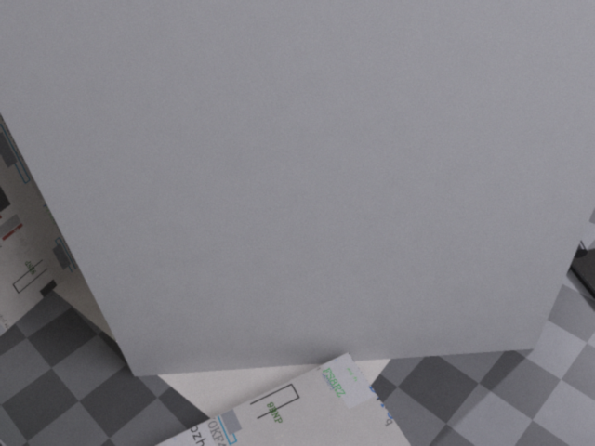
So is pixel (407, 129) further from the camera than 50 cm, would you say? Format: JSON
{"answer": false}
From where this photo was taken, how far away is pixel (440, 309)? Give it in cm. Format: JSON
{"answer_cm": 40.6}
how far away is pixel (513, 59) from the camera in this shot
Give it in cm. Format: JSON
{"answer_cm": 26.8}
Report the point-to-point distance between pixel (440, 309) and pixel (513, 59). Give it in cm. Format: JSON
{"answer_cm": 19.7}
